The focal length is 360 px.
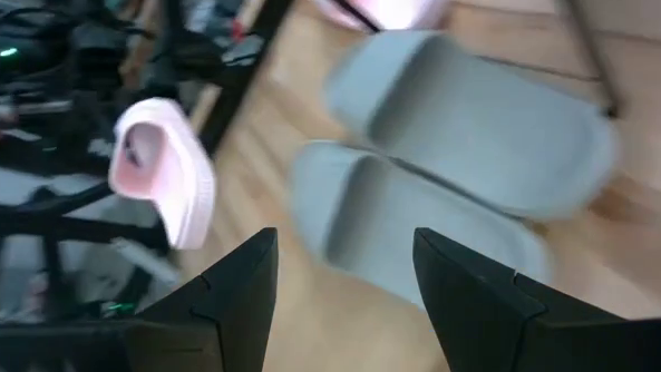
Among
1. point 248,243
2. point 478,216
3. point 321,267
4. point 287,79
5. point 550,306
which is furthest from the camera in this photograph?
point 287,79

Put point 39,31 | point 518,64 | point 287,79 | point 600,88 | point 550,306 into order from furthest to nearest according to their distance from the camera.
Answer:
point 287,79, point 39,31, point 518,64, point 600,88, point 550,306

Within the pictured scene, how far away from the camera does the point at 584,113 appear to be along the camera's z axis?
207mm

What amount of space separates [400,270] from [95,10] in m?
0.51

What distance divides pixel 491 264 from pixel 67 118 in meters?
0.48

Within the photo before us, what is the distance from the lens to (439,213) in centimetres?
25.7

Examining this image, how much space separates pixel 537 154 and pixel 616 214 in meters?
0.08

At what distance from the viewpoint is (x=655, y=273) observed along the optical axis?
0.749ft

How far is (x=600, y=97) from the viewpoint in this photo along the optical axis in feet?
0.88

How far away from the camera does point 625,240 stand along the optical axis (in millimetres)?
241

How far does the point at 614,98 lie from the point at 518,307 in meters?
0.27

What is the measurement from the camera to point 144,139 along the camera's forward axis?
0.37 meters

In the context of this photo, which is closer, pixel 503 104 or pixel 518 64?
pixel 503 104

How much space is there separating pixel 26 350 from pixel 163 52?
0.58m

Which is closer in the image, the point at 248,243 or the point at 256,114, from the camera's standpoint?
the point at 248,243

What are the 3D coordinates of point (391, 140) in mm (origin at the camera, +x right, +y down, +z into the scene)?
(48, -36, 289)

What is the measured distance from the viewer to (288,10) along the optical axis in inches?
23.90

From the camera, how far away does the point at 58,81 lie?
16.23 inches

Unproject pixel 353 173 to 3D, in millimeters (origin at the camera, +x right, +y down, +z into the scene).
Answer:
(18, -10, 278)

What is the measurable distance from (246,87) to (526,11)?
46.2 centimetres

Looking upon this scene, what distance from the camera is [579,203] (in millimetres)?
196

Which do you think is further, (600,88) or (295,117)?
(295,117)

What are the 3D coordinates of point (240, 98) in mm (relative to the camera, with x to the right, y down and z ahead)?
(-165, -160, 656)
